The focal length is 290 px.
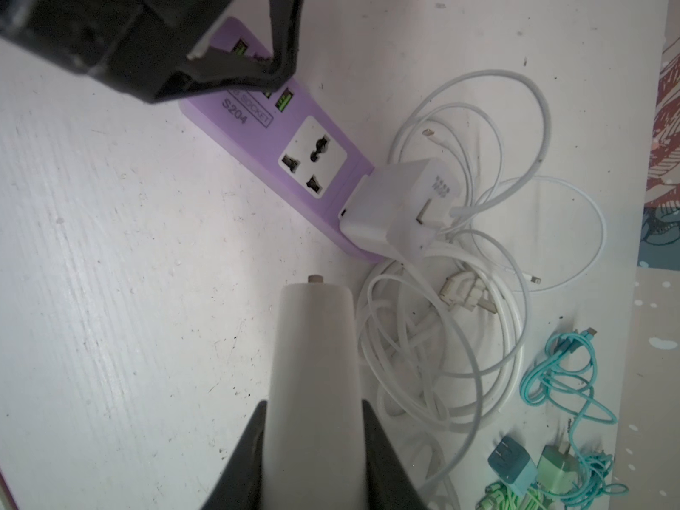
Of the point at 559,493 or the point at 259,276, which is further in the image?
the point at 559,493

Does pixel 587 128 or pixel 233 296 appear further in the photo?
pixel 587 128

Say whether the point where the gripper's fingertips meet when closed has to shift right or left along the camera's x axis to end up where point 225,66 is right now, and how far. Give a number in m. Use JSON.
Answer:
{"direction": "left", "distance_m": 0.029}

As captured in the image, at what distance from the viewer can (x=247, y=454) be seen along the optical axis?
2.69 inches

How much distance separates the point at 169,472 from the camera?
0.190m

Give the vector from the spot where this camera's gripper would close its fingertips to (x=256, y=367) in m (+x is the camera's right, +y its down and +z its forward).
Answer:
(-0.053, 0.029, 0.113)

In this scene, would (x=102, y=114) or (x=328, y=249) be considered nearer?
(x=102, y=114)

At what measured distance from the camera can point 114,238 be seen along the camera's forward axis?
15.3 cm

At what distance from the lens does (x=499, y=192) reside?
298mm

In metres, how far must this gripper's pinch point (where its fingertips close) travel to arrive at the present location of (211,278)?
0.121

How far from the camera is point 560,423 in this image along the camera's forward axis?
17.43 inches

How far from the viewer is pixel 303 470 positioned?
6.5 centimetres

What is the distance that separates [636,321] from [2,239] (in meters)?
0.765

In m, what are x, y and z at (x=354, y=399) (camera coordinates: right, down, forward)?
(0.003, 0.036, 0.077)

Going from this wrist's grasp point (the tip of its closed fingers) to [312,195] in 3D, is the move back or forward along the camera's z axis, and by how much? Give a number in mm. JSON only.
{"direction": "forward", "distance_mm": 79}

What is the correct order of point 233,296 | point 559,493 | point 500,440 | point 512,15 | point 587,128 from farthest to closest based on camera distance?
1. point 559,493
2. point 500,440
3. point 587,128
4. point 512,15
5. point 233,296

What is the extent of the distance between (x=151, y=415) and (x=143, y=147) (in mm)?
159

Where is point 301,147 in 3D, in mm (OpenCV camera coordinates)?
(-23, -59, 166)

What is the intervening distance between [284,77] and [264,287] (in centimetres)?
12.5

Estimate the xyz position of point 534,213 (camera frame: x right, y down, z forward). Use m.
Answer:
(0.207, -0.042, 0.329)

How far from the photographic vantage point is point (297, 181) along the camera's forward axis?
16.8 centimetres

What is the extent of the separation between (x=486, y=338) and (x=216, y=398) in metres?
0.279

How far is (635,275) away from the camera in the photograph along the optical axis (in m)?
0.465

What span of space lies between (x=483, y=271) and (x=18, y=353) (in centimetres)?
31.3

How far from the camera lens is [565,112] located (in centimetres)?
32.4

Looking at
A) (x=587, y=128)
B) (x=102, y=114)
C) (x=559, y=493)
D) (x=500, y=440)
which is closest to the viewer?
(x=102, y=114)

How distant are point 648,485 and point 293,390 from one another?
2.661 feet
